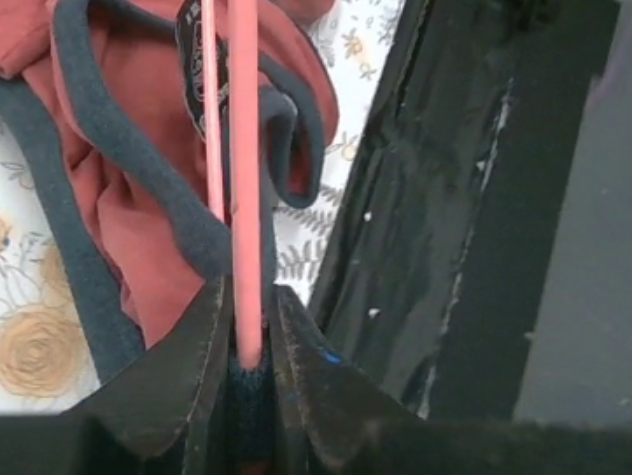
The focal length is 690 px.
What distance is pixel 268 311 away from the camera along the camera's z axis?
126 mm

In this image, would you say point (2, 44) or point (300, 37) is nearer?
point (2, 44)

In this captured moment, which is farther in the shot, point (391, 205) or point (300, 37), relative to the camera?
point (391, 205)

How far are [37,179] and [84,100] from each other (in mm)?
66

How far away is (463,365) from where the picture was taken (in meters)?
0.381

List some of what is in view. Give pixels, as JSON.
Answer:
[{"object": "hanger", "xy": [244, 49]}]

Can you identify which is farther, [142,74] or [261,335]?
[142,74]

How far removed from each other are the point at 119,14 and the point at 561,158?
287 millimetres

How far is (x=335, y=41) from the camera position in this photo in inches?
15.18

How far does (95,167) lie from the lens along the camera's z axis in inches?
9.97

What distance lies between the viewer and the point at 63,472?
35mm

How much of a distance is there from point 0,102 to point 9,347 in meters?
0.107

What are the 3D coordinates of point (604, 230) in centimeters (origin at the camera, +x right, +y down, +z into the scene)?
(17.7, -0.5, 43.7)

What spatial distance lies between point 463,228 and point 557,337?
0.084m

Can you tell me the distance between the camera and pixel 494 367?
388mm

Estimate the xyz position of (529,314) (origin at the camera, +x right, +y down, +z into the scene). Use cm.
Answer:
(12.1, 4.3, 40.4)

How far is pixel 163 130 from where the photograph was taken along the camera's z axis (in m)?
0.265

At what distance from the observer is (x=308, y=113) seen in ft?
1.002
